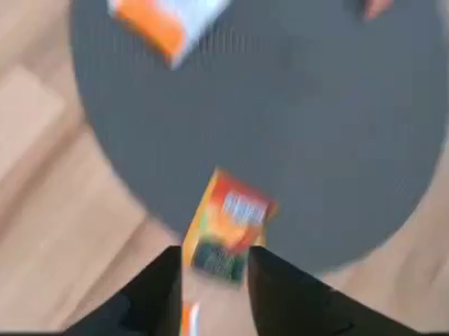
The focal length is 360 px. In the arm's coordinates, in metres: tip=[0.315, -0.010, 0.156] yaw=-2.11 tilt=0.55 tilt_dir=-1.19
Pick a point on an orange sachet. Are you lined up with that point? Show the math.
Orange sachet: at (231, 221)
Where the gripper would land: (121, 245)
Gap right in the picture ≈ 0.082 m
Gap up in the picture ≈ 0.017 m
Picture right, in the arm's axes = (cos(yaw), sin(yaw)) = (cos(-2.11), sin(-2.11)) = (-0.513, -0.858)
Picture up, in the arm's axes = (-sin(yaw), cos(yaw)) = (0.858, -0.513)
Move = gap right × picture right + gap up × picture up = 0.082 × (-0.513, -0.858) + 0.017 × (0.858, -0.513) = (-0.027, -0.079) m
Target = tip + move = (0.315, -0.010) + (-0.027, -0.079) = (0.288, -0.089) m
Length of the move = √((-0.027)² + (-0.079)²) = 0.083 m
Lined up (within 0.02 m)? 0.083 ≥ 0.02, so no
